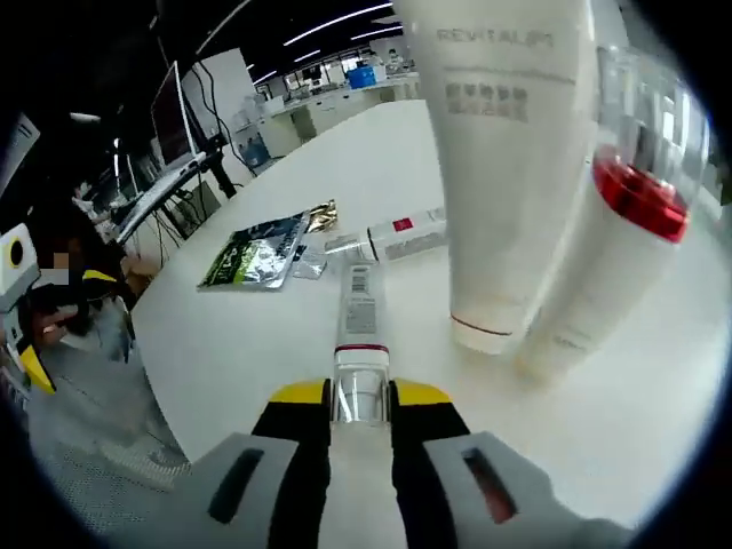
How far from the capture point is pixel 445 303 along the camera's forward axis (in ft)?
0.56

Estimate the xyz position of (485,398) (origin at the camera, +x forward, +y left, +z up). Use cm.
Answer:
(11.7, -7.3, -7.5)

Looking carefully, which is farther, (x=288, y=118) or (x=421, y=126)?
(x=288, y=118)

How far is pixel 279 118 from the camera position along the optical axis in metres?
2.77

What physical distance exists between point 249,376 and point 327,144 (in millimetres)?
550

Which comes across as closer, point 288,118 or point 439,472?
point 439,472

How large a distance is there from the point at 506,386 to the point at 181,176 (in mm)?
585

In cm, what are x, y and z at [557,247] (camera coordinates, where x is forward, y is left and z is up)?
(6.4, -6.9, 0.9)

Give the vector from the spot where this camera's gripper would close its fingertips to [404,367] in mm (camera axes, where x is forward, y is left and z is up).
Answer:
(19, -15, -6)

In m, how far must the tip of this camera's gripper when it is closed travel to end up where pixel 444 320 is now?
0.06

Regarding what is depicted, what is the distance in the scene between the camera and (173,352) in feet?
0.69

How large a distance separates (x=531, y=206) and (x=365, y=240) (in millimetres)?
150

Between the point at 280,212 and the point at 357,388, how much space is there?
0.31m

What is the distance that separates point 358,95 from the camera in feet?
6.50

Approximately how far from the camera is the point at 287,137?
119.45 inches

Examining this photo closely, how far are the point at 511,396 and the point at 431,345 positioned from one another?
0.07m

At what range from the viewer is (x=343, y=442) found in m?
0.12

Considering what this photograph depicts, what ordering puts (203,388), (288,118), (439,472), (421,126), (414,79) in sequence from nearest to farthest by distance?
(439,472) < (203,388) < (421,126) < (414,79) < (288,118)

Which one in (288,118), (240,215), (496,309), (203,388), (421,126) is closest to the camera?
(496,309)

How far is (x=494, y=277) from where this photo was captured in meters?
0.09

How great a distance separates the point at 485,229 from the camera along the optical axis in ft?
0.24

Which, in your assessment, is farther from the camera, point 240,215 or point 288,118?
point 288,118

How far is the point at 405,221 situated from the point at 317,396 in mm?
157

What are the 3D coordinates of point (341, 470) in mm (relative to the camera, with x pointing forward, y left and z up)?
(109, 13, -119)

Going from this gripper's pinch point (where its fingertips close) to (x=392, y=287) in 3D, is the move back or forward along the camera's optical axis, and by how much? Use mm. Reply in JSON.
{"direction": "forward", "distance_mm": 65}

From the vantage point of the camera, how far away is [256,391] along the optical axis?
160 millimetres

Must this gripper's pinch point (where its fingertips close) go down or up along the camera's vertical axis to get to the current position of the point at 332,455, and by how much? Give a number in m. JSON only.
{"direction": "down", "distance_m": 0.058}
